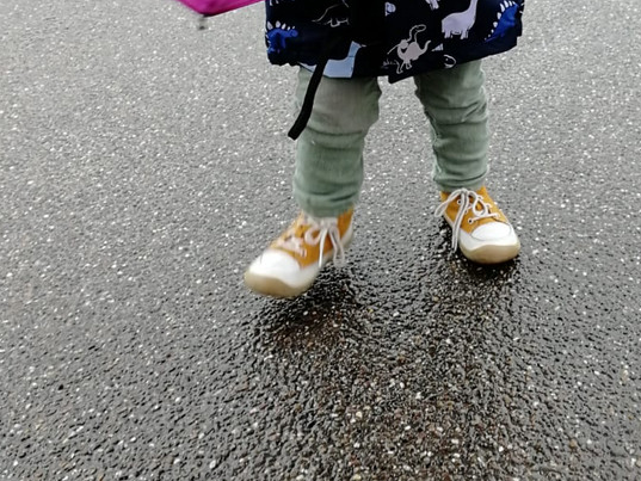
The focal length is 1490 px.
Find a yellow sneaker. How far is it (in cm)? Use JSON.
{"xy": [301, 254], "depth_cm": 164.3}
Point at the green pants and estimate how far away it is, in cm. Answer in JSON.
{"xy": [358, 116], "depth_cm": 158.9}
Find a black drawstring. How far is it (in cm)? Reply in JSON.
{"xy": [353, 29], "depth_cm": 147.7}
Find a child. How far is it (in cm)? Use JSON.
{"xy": [347, 100], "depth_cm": 157.2}
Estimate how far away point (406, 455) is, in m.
1.451
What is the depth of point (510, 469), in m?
1.437
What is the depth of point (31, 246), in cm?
176.7
